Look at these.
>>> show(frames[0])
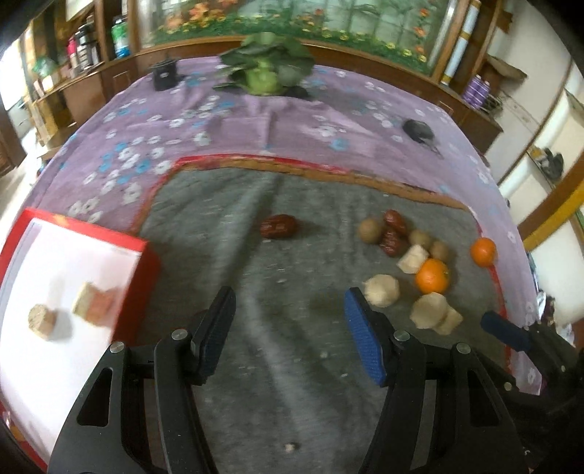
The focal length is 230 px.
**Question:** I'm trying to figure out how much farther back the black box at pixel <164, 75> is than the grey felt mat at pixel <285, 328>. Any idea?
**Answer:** 0.16 metres.

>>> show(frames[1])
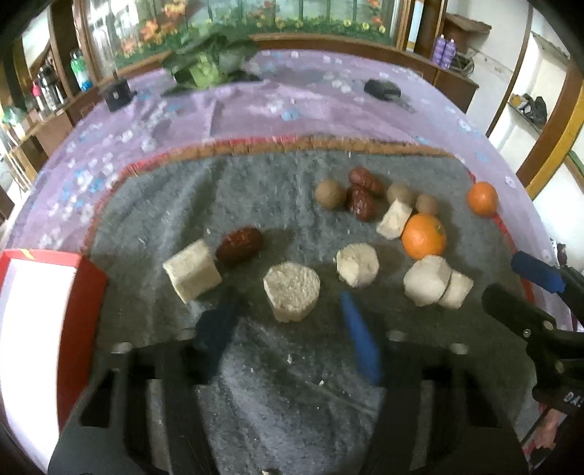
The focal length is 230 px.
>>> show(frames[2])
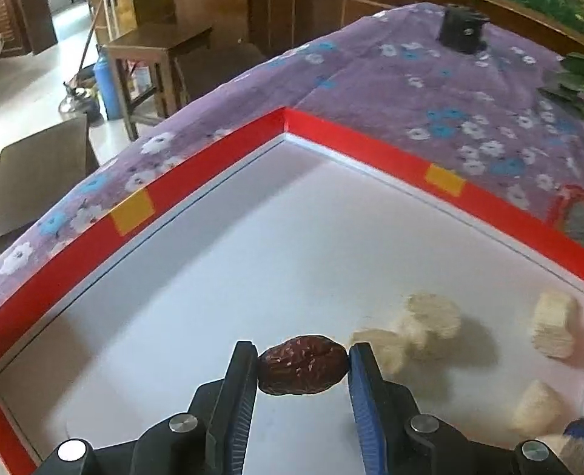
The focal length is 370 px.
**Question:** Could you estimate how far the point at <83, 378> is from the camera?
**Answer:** 0.14 metres.

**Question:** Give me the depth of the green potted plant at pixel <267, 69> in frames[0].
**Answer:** 0.27 metres.

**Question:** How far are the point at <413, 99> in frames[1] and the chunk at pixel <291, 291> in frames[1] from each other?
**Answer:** 0.41 metres.

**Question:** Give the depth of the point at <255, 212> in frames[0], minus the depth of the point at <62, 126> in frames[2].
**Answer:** -0.59 metres.

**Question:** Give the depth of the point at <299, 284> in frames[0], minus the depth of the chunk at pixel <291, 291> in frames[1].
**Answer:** 0.05 metres.

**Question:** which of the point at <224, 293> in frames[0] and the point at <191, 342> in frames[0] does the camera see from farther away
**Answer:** The point at <224, 293> in frames[0].

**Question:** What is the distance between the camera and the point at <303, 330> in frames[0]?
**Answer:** 0.14 metres.

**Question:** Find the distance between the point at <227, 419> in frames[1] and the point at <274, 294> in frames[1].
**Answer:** 0.07 metres.

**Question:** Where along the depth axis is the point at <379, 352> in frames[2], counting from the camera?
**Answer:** 0.14 metres.

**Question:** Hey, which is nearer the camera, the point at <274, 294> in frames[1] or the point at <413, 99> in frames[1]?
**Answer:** The point at <274, 294> in frames[1].

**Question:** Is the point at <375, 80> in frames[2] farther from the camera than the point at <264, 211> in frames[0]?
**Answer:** Yep.

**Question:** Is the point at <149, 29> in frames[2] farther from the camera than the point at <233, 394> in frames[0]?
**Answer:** Yep.

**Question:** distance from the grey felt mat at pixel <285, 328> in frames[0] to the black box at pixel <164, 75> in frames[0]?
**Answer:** 0.48 metres.

